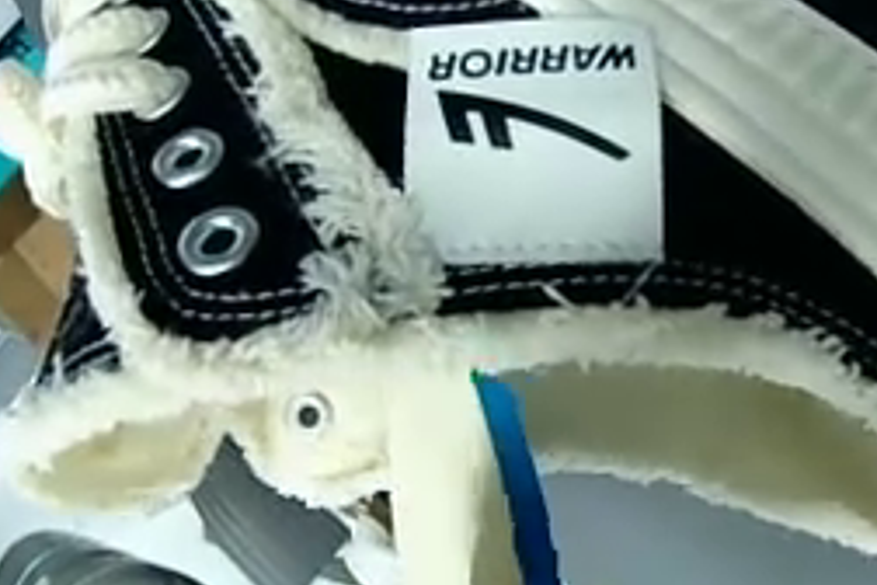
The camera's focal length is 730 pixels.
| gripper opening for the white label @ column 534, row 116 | 3.3 centimetres |
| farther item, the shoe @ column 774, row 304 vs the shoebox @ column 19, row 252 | The shoebox |
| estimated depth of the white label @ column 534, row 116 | 9.0 centimetres |
